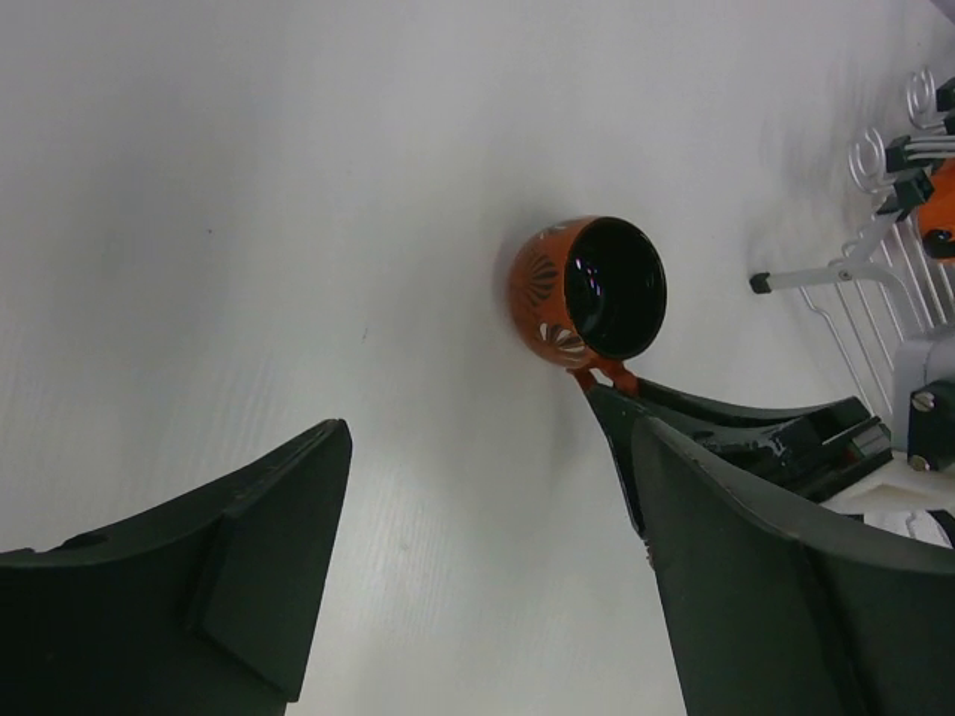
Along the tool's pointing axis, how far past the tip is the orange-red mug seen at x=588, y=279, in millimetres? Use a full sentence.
The along-axis distance from the fingertips to the orange-red mug seen at x=588, y=279 works out to 171 millimetres.
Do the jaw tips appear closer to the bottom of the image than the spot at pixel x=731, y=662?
No.
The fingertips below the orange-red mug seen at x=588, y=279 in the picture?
Yes.
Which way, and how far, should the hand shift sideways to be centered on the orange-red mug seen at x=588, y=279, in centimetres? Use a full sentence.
The TCP must translate sideways to align with the orange-red mug seen at x=588, y=279, by 5.7 centimetres right.
